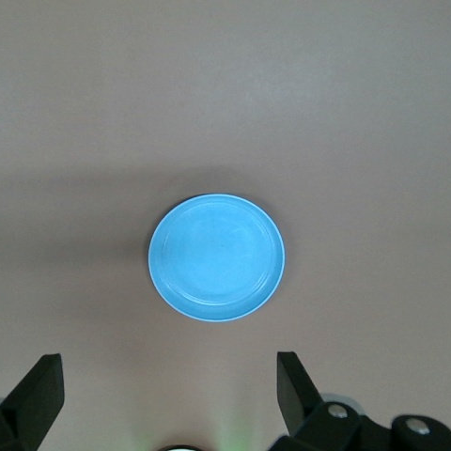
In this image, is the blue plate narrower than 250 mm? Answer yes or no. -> yes
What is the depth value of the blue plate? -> 542 mm
